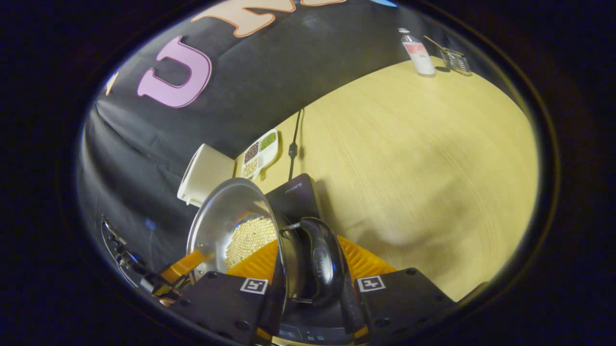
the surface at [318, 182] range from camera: 300 mm
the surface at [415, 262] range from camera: 136 mm
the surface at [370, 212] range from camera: 212 mm
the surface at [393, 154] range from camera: 231 mm
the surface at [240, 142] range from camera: 520 mm
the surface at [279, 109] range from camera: 448 mm
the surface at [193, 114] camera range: 363 mm
